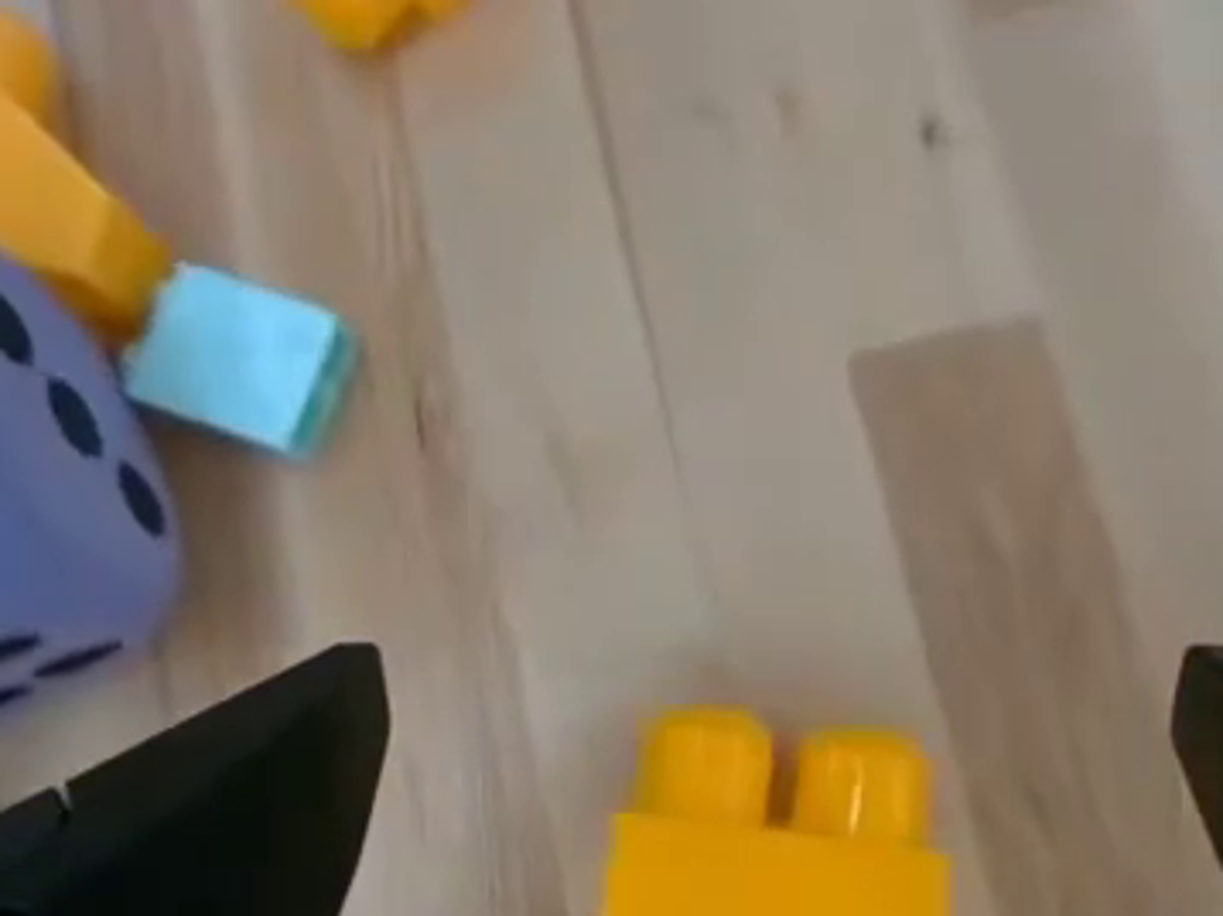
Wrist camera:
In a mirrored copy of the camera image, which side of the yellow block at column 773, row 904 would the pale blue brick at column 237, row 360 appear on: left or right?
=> Right.
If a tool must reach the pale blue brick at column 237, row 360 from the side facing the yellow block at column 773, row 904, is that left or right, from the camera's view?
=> Right.
